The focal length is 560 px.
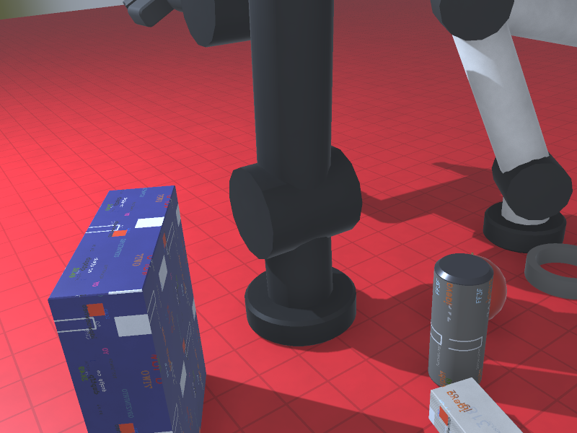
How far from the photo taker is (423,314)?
2.231 ft

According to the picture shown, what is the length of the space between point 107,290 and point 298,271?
0.295m

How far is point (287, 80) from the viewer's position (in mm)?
522

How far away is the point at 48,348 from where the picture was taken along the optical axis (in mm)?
667

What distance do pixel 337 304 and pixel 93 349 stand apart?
333 mm

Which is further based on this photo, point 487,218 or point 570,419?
point 487,218

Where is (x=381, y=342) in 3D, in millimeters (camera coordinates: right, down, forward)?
(106, 143, 638)

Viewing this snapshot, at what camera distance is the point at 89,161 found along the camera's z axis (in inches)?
49.30

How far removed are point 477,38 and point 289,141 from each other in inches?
11.50

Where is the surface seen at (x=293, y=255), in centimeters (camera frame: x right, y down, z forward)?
(0.6, 4.2, 61.7)

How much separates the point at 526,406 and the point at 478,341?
0.264 ft

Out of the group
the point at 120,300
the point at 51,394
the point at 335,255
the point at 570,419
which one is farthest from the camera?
the point at 335,255

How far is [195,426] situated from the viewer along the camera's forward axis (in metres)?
0.510

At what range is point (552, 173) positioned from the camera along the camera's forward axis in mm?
740

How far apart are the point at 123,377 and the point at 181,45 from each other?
244.6 centimetres

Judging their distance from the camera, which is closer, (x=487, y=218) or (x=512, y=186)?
(x=512, y=186)

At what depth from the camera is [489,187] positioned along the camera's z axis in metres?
0.993

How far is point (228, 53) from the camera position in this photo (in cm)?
234.3

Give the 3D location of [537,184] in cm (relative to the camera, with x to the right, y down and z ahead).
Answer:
(33.1, -4.3, 74.8)

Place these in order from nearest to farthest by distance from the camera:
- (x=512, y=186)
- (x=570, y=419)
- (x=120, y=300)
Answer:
1. (x=120, y=300)
2. (x=570, y=419)
3. (x=512, y=186)

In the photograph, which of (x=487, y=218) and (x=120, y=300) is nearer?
(x=120, y=300)

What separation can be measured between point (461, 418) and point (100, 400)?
0.299 meters

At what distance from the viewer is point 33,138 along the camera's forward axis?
143.7 centimetres
